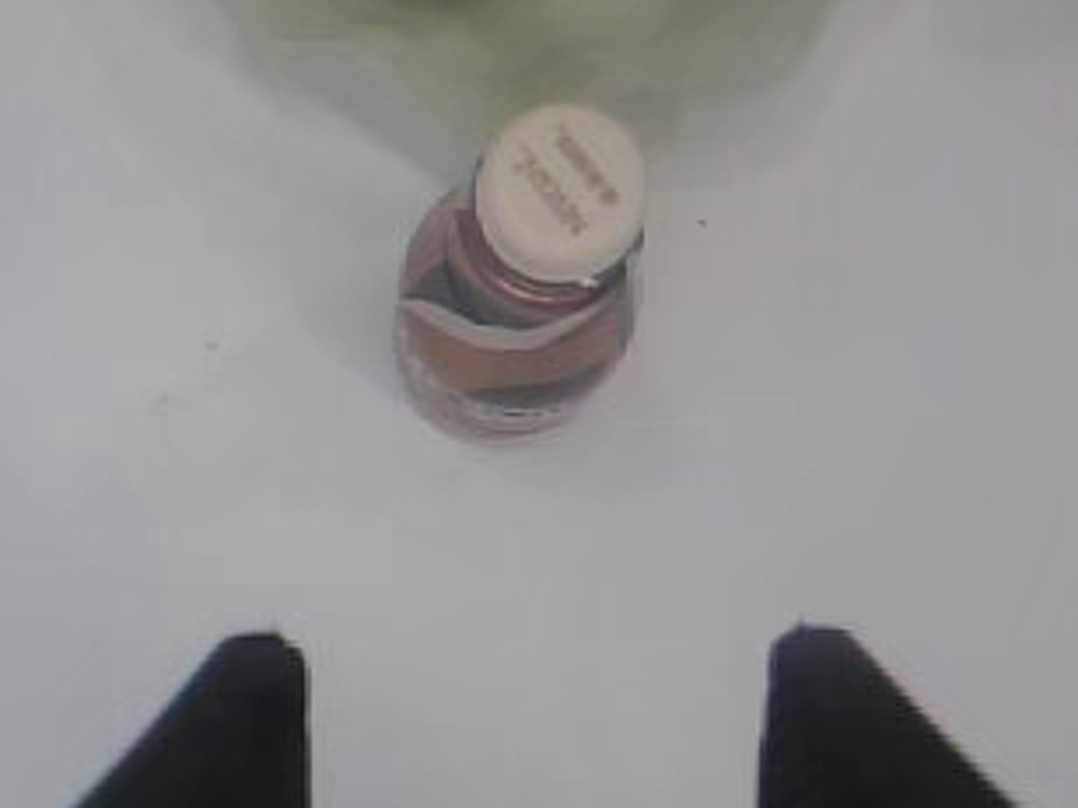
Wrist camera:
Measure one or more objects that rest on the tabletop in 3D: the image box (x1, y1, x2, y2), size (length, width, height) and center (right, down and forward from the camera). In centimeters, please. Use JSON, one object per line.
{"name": "clear bottle", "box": [396, 105, 644, 441], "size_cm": [4.5, 4.5, 16.6], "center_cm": [-0.9, -1.8, 39.2]}

